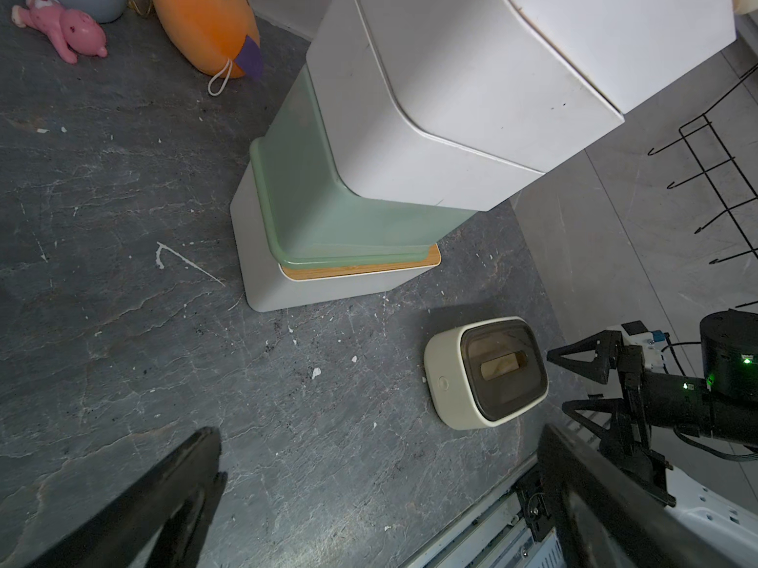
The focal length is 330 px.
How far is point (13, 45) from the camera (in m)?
0.29
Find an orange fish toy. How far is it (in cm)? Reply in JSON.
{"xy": [205, 28], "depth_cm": 34.4}
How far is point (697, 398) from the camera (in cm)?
34.0
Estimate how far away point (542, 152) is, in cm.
23.2
